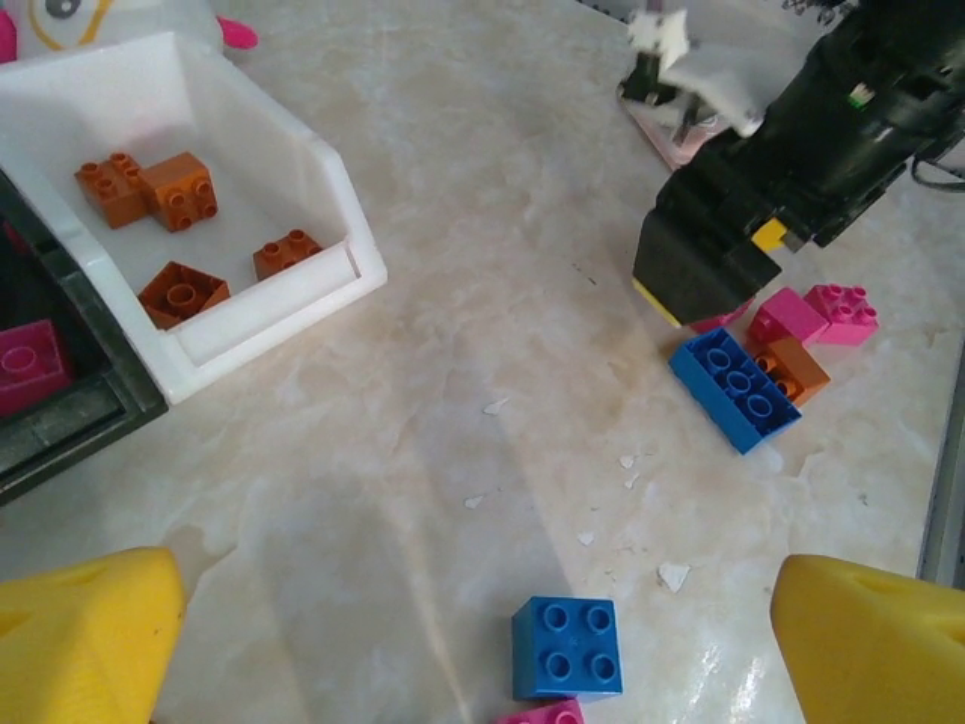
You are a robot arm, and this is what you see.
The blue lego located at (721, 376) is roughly 3 cm across.
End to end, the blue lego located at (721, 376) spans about 6 cm.
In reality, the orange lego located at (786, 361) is 2 cm wide.
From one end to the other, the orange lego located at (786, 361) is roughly 3 cm.
